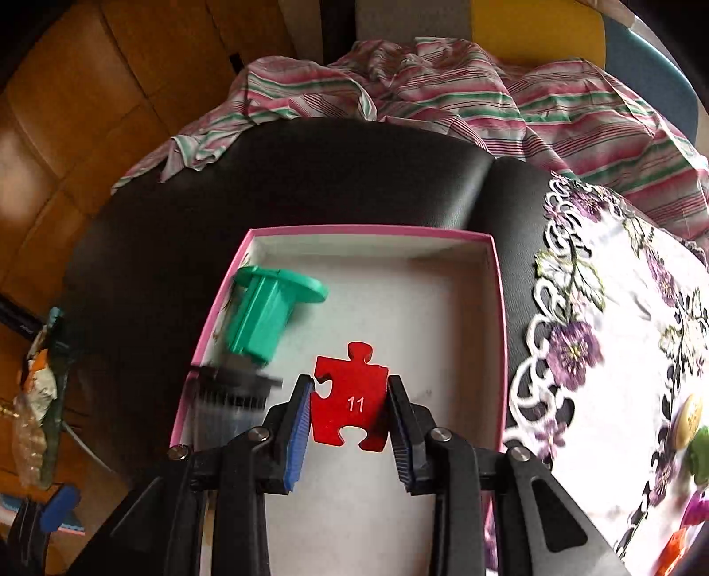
Is the spot at (333, 183) nearer to the camera than the spot at (441, 416), or the other way round?
spot at (441, 416)

How much farther than the spot at (243, 277) is the spot at (159, 221) from the camera? Measure in cm. Digits only.
14.4

Report the point-to-point distance between the spot at (441, 416) and the spot at (182, 132). Measure in cm. Digits only.
80.6

Does the gap between the lens and the spot at (359, 416) exceed 20 cm? Write 1 for yes and 0 for no.
0

What distance is the spot at (182, 132) from the camera at? Measure in cm. Digits only.
50.5

depth of the spot at (219, 442)
Measure in cm. Digits only.
12.6

How much is the distance from the spot at (159, 221) to the spot at (219, 442)? Measure in cm. Digits only.
36.4

